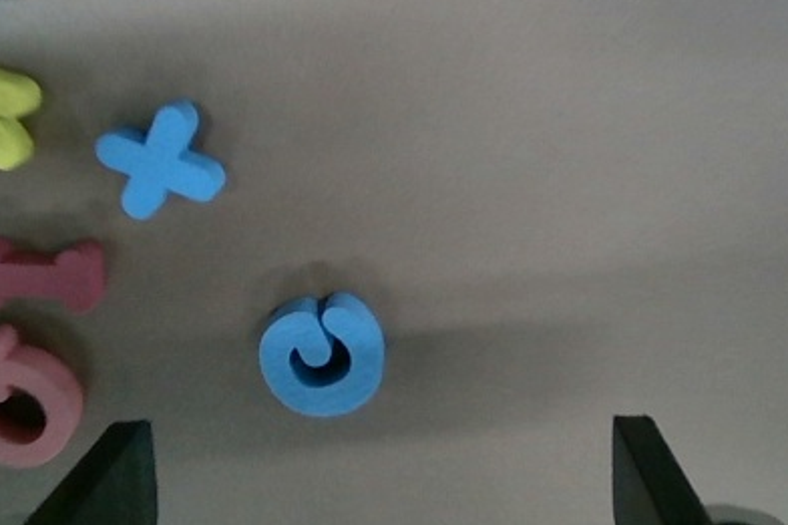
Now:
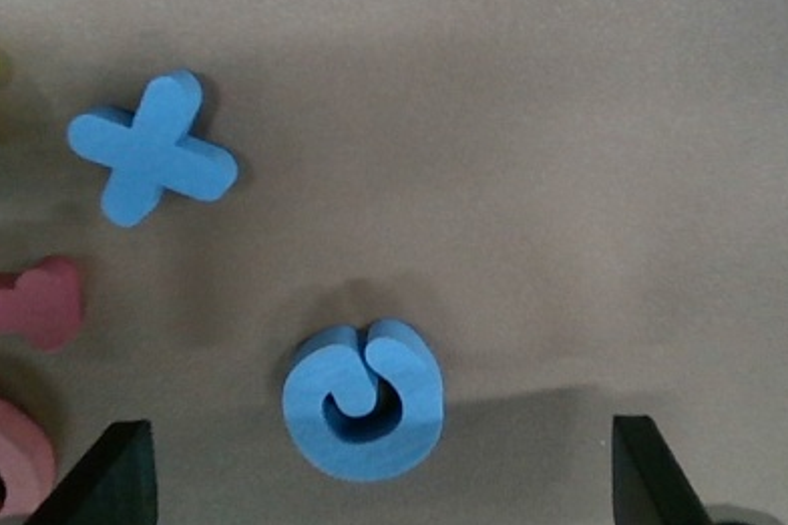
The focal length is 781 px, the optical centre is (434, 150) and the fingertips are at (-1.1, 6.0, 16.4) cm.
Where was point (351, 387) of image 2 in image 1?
[311, 344]
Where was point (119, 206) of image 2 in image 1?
[134, 203]
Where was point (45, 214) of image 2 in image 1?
[77, 207]
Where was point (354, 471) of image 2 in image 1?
[315, 408]
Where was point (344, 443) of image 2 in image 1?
[307, 387]
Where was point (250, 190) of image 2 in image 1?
[235, 192]
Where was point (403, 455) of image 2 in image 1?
[351, 397]
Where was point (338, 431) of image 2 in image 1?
[302, 377]
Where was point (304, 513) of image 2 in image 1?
[279, 440]
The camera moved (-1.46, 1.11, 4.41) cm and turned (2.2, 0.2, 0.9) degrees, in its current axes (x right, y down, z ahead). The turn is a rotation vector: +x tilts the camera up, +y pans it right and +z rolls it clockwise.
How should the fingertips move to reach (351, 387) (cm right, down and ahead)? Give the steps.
Same point in image 1: (311, 344)
Lens distortion: small
Without the rotation = (311, 344) rotated by (-2.2, -0.2, -0.9) degrees = (310, 378)
Disparity in x = 310 - 351 = -41 px
Pixels from centre = 310 - 434 = -124 px
Depth = (focal length × move right - pixels from centre × move ahead) / disparity = (781 × (-1.46) - (-124) × 4.41) / (-41) = (-1140.26 - (-546.84)) / (-41) = -593.42 / (-41) = 14.5 cm
Right of the camera = (x - centre x) × depth / focal length = (351 - 434) × 14.5 / 781 = -1.5 cm
Down from the camera = (y - centre y) × depth / focal length = (387 - 150) × 14.5 / 781 = 4.4 cm
From the fingertips = (right, down, depth) - fingertips = (-1.5, 4.4, 14.5) - (-1.1, 6.0, 16.4) = (-0.4, -1.6, -1.9) cm
Between the fingers? maybe
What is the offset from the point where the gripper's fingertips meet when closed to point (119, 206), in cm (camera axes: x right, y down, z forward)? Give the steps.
Same point in image 1: (134, 203)
Lens distortion: small
Without the rotation = (134, 203) rotated by (-2.2, -0.2, -0.9) degrees = (131, 238)
Disparity in y = 238 - 206 = 32 px
Pixels from centre = 238 - 150 = 88 px
Depth = (focal length × move down - pixels from centre × move ahead) / disparity = (781 × 1.11 - 88 × 4.41) / 32 = (866.91 - 388.08) / 32 = 478.83 / 32 = 15.0 cm
Right of the camera = (x - centre x) × depth / focal length = (119 - 434) × 15.0 / 781 = -6.0 cm
Down from the camera = (y - centre y) × depth / focal length = (206 - 150) × 15.0 / 781 = 1.1 cm
From the fingertips = (right, down, depth) - fingertips = (-6.0, 1.1, 15.0) - (-1.1, 6.0, 16.4) = (-4.9, -4.9, -1.4) cm
Between the fingers? no
